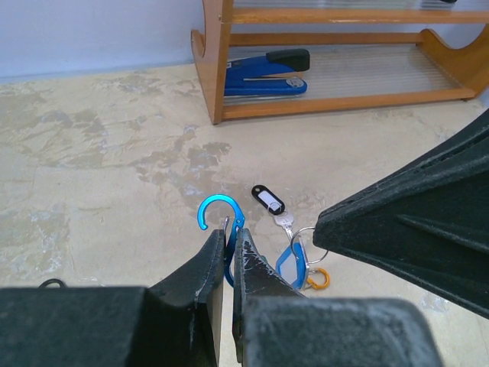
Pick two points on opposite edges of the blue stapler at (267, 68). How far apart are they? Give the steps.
True span ≈ 5.9 cm
Edges: (267, 53), (267, 94)
Span in the image = 94 − 53 = 41 px
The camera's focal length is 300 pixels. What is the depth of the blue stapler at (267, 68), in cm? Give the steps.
Distance = focal length × true span ÷ span in the image = 300 × 5.9 ÷ 41 = 43.2 cm
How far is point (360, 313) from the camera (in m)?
0.031
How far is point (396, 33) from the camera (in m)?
0.604
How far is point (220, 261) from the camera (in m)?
0.101
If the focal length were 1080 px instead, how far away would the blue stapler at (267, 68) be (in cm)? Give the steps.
Distance = focal length × true span ÷ span in the image = 1080 × 5.9 ÷ 41 = 155.4 cm
